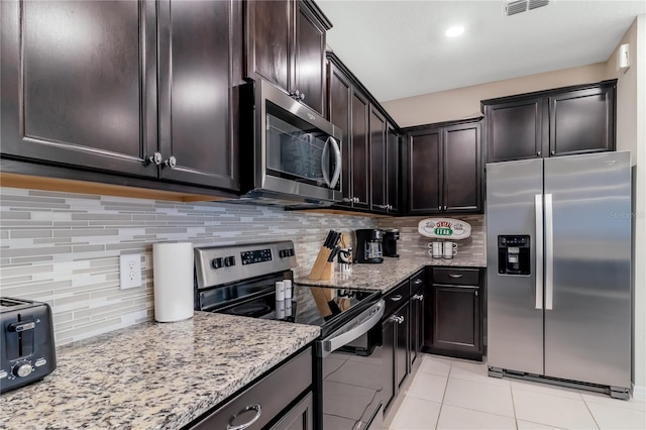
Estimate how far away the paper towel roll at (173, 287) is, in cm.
123.2
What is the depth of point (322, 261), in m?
2.19
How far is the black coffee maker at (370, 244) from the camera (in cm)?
310.2
